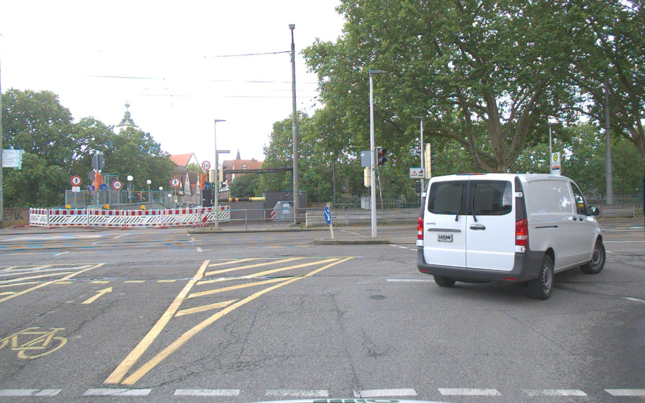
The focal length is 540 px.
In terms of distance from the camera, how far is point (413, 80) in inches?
1144

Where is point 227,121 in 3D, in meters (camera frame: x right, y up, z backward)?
(-4.91, 3.56, -26.47)

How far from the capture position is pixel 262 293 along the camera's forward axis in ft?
28.5

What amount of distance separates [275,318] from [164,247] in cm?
1138

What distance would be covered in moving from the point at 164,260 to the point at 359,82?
881 inches

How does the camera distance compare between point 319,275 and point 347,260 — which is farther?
point 347,260

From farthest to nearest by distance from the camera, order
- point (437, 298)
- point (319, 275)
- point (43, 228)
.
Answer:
1. point (43, 228)
2. point (319, 275)
3. point (437, 298)

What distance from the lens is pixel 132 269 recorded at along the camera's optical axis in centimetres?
1186

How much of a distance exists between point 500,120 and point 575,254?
101 feet

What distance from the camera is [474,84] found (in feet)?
99.5

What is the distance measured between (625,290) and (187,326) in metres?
7.31

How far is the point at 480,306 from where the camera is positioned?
791cm

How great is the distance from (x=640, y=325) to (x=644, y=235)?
1292 cm

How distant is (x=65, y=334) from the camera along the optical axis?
6.16 metres

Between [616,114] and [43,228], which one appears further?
[616,114]

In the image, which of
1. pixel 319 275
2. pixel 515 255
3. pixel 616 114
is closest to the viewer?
pixel 515 255

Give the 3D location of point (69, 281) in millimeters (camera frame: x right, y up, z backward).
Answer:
(-5010, -1531, -10506)

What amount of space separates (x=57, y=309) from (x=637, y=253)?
43.7 ft

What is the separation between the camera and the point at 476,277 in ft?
26.1

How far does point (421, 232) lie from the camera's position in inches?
337

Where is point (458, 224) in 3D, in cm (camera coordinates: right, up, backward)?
(197, -38, -816)

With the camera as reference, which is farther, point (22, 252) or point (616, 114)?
point (616, 114)

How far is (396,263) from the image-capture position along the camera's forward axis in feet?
40.7
